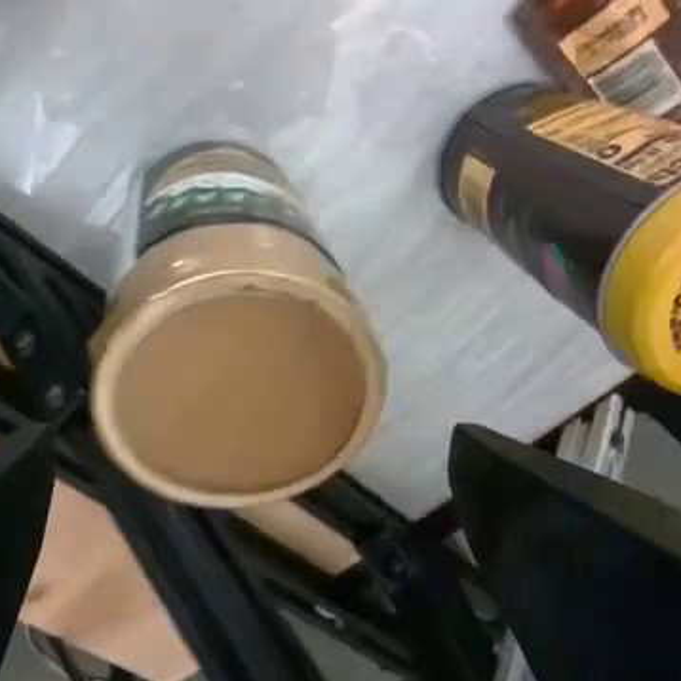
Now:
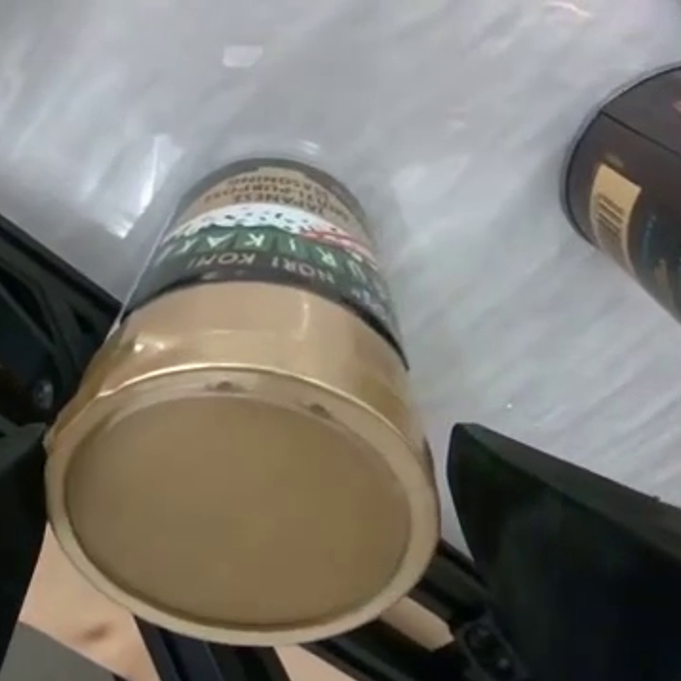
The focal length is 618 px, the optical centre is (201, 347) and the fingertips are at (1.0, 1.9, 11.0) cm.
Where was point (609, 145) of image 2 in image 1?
[472, 140]
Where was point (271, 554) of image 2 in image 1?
[262, 425]
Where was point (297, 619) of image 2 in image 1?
[275, 481]
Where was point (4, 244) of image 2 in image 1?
out of view
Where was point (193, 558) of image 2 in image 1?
[206, 434]
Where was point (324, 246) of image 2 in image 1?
[283, 204]
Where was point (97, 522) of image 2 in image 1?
[138, 415]
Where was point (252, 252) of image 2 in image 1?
[236, 204]
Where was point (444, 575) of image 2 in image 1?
[346, 499]
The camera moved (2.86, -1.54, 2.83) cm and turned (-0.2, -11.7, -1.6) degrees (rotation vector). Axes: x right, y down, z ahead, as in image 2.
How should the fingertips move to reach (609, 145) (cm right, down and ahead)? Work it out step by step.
Same point in image 1: (472, 140)
Lens distortion: small
With the camera's turn undone = (472, 140) rotated by (0.2, 11.7, 1.6) degrees = (647, 122)
Shift in x = 647 - 609 = 38 px
Pixels from centre = 647 - 201 = 446 px
Depth = (focal length · move right - pixels from centre · move ahead) / shift = (618 · 2.86 - 446 · 2.83) / 38 = (1767.48 - 1262.18) / 38 = 505.3 / 38 = 13.3 cm
Right of the camera ≈ 8.9 cm
Down from the camera ≈ -4.4 cm
From the fingertips = (right, down, depth) - fingertips = (8.9, -4.4, 13.3) - (1.0, 1.9, 11.0) = (7.9, -6.3, 2.3) cm
Is that point where the fingertips would close? no
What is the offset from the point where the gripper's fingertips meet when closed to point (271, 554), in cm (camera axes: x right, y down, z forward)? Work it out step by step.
Same point in image 1: (262, 425)
Lens distortion: small
With the camera's turn undone = (262, 425) rotated by (0.2, 11.7, 1.6) degrees = (392, 430)
Shift in y = 430 - 554 = -124 px
Pixels from centre = 430 - 347 = 83 px
Depth = (focal length · move down - pixels from centre · move ahead) / shift = (618 · (-1.54) - 83 · 2.83) / (-124) = (-951.72 - 234.89) / (-124) = -1186.61 / (-124) = 9.6 cm
Right of the camera = (x - centre x) · depth / focal length = (271 - 201) · 9.6 / 618 = 1.1 cm
Down from the camera = (y - centre y) · depth / focal length = (554 - 347) · 9.6 / 618 = 3.2 cm
From the fingertips = (right, down, depth) - fingertips = (1.1, 3.2, 9.6) - (1.0, 1.9, 11.0) = (0.1, 1.3, -1.4) cm
Is that point where the fingertips would close? yes
